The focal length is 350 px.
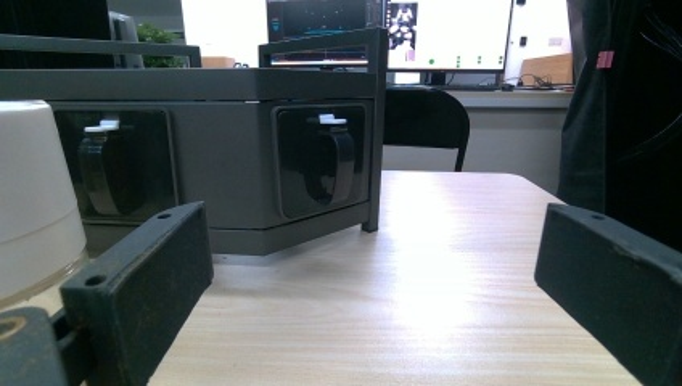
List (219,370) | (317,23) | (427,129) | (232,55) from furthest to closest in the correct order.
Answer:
(232,55) → (317,23) → (427,129) → (219,370)

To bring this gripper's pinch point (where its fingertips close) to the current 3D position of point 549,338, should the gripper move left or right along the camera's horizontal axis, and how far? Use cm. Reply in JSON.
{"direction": "right", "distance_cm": 9.3}

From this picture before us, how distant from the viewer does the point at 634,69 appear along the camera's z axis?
1.144 m

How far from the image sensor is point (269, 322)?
0.178m

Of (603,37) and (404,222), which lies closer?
(404,222)

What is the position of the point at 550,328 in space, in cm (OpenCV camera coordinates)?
(10.7, 6.9, 17.6)

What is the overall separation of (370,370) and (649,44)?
4.856ft

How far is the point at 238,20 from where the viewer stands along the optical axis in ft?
11.571

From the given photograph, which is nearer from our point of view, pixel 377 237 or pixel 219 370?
pixel 219 370

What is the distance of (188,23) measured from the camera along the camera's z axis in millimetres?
3695

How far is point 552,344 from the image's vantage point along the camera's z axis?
164mm

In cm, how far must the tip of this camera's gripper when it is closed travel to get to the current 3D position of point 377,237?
17.7

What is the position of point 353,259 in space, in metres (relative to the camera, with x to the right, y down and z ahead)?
(0.009, 0.047, 0.246)

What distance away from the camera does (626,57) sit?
1.136 m

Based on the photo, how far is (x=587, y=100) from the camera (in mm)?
1203

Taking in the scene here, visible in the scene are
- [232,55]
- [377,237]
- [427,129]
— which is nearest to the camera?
[377,237]

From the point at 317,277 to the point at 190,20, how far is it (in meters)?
4.234

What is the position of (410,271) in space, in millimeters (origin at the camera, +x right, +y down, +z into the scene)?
(47, 52, 232)

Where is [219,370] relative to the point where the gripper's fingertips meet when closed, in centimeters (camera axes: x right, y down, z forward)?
(-6.0, 6.8, 3.5)

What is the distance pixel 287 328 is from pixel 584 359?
0.137m

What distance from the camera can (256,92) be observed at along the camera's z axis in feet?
0.641

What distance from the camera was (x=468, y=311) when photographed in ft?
0.623

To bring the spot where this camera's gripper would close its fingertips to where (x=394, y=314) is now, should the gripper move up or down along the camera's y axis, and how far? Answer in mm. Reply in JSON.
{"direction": "down", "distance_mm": 58}

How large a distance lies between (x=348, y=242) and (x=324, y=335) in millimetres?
111

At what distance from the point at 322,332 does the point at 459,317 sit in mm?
72

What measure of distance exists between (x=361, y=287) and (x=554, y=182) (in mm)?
1698
